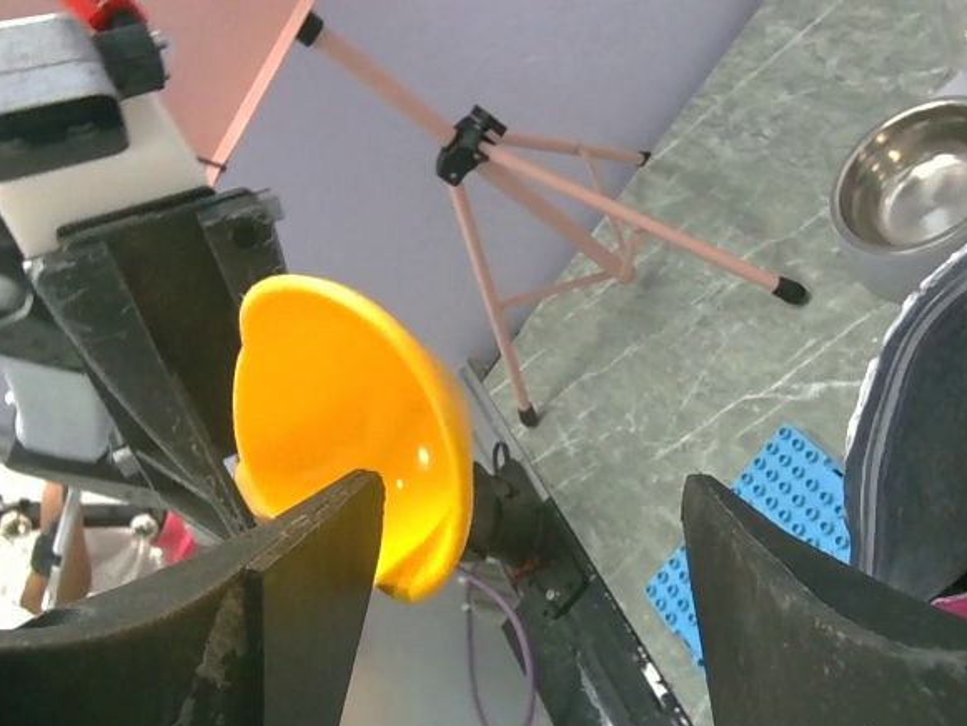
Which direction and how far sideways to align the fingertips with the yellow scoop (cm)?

left: 4.6 centimeters

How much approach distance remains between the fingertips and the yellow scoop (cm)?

roughly 3.0 centimeters

